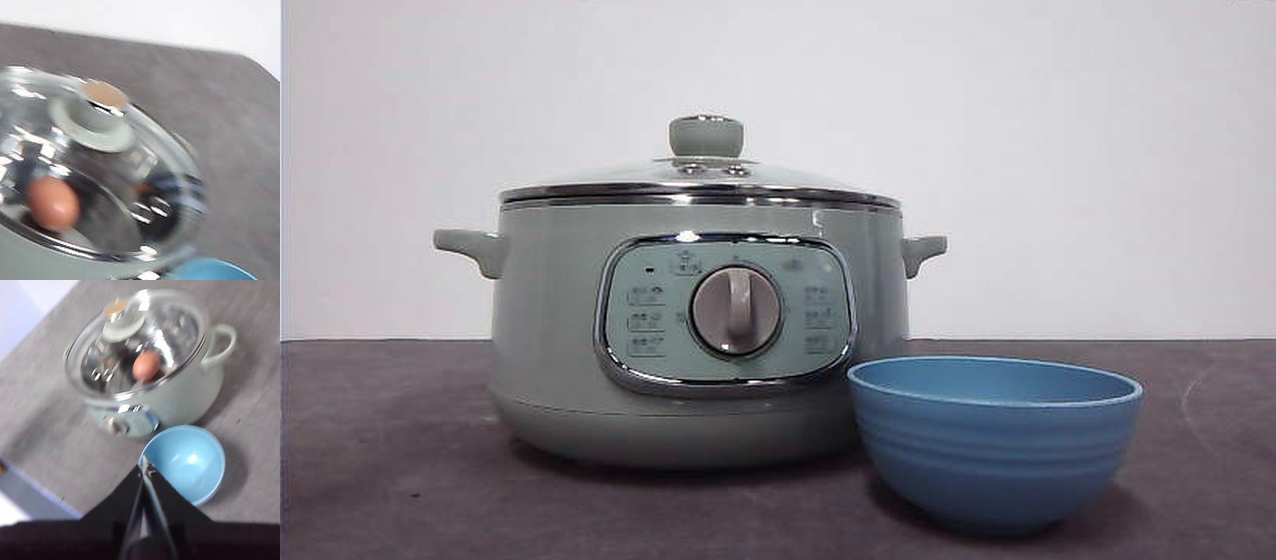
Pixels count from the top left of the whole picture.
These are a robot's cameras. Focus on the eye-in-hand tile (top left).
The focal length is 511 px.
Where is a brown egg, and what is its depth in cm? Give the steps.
Position in the image: (54, 205)
Edges: (47, 176), (60, 231)
Apparent size = sqrt((60 - 47)**2 + (231 - 176)**2) = 57 px
Actual size ~ 5.2 cm
Depth = focal length * actual size / apparent size = 511 * 5.2 / 57 = 46.6 cm
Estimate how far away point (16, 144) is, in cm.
47.5
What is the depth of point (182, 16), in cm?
105.2
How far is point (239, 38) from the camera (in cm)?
117.5
